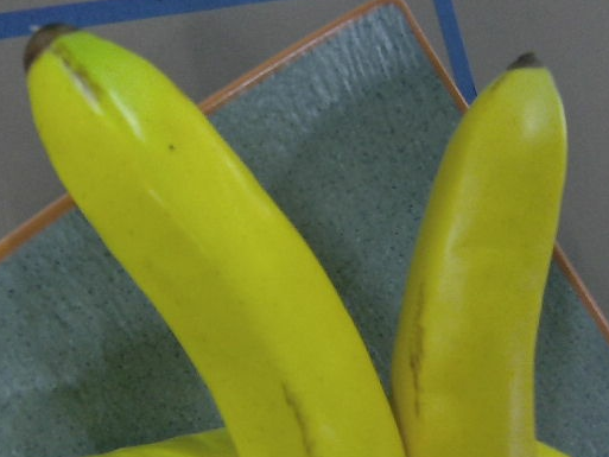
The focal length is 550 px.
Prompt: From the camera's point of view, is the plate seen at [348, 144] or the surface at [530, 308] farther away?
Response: plate seen at [348, 144]

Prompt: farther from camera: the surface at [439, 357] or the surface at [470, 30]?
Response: surface at [470, 30]

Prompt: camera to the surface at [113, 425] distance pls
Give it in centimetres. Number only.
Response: 16.5

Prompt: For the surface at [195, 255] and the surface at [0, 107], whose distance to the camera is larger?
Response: surface at [0, 107]

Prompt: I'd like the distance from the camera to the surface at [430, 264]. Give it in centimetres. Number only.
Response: 14.1

